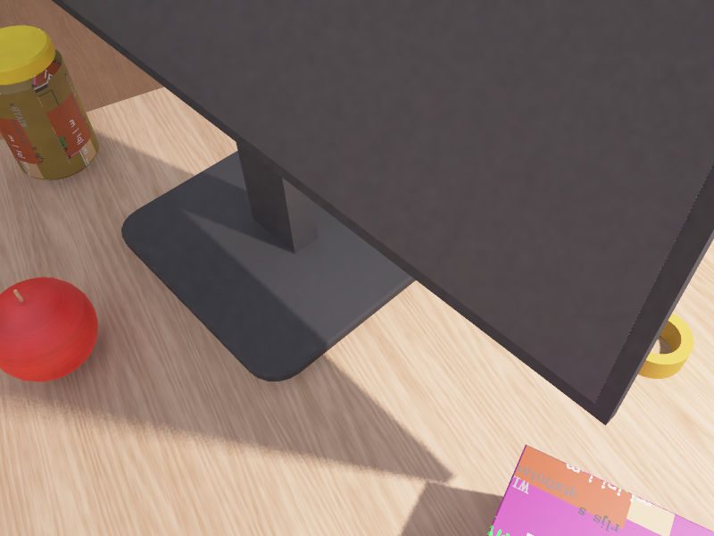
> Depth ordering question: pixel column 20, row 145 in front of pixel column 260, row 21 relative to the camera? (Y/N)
N
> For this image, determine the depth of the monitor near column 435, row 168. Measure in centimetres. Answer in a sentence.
The distance between the camera and the monitor near column 435, row 168 comes out to 31 centimeters.
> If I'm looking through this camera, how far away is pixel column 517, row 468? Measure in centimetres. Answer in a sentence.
The camera sees pixel column 517, row 468 at a depth of 35 centimeters.
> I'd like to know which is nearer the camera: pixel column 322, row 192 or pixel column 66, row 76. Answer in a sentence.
Comparing how far pixel column 322, row 192 and pixel column 66, row 76 are from the camera, the nearer is pixel column 322, row 192.
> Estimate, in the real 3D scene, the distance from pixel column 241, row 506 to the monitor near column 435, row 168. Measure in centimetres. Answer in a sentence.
Between pixel column 241, row 506 and the monitor near column 435, row 168, the distance is 25 centimeters.
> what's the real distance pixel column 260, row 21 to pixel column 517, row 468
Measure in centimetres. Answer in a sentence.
The Euclidean distance from pixel column 260, row 21 to pixel column 517, row 468 measures 27 centimeters.
